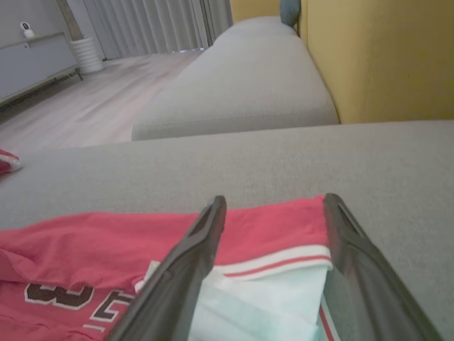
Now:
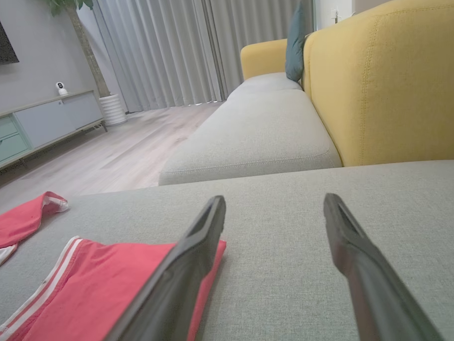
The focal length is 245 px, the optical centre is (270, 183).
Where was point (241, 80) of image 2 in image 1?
[229, 25]
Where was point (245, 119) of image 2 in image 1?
[231, 66]
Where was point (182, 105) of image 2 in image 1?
[165, 51]
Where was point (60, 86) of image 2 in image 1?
[25, 27]
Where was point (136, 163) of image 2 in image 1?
[115, 116]
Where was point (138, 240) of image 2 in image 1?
[94, 208]
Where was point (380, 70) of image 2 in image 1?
[396, 3]
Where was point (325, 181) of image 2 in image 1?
[321, 140]
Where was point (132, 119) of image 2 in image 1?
[110, 66]
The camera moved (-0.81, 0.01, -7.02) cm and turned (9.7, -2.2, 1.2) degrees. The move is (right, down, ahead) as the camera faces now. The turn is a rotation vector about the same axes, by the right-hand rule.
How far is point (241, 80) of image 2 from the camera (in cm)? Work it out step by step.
In image 1: (229, 25)
Lens distortion: small
Without the rotation = (229, 25) rotated by (-9.7, 2.2, -1.2) degrees = (239, 80)
Parallax in x = 239 − 241 = -2 px, too small to triangulate
Depth by eye ≈ 367.4 cm
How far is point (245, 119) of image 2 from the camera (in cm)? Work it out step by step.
In image 1: (231, 66)
Lens distortion: small
Without the rotation = (231, 66) rotated by (-9.7, 2.2, -1.2) degrees = (241, 115)
Parallax in x = 241 − 245 = -4 px, too small to triangulate
Depth by eye ≈ 101.8 cm
